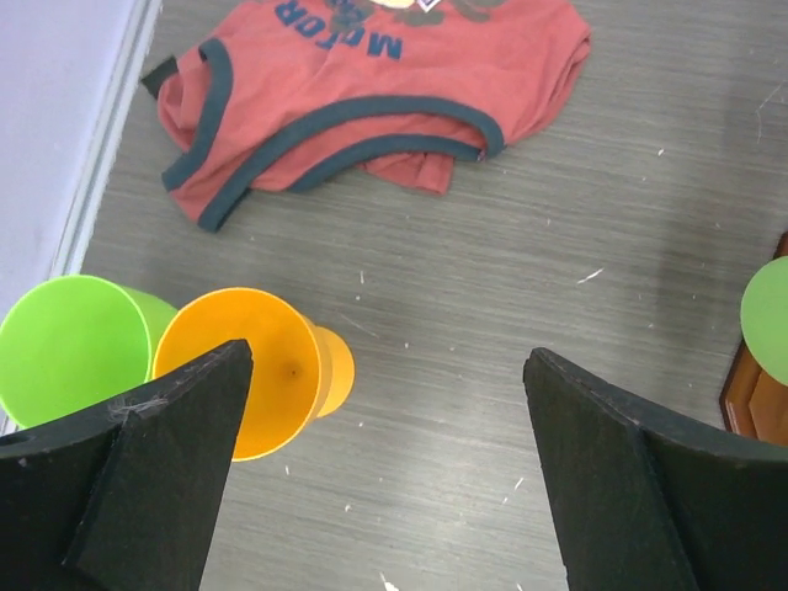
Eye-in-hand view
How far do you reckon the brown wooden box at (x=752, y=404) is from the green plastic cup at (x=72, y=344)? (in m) 0.468 m
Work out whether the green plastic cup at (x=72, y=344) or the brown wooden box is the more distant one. The brown wooden box
